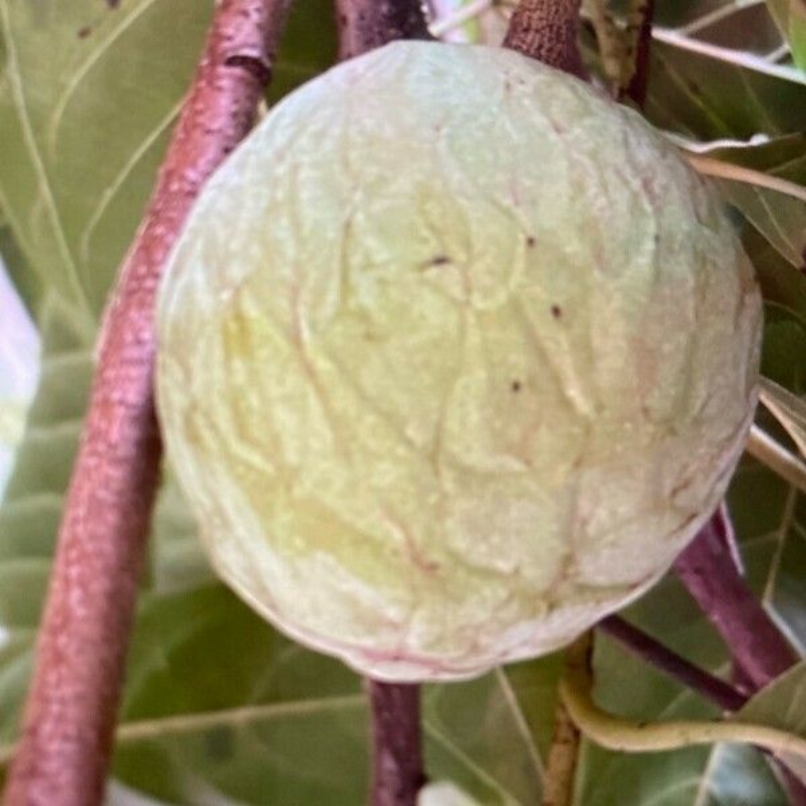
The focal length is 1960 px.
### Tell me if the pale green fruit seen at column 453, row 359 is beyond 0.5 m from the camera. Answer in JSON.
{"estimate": false}

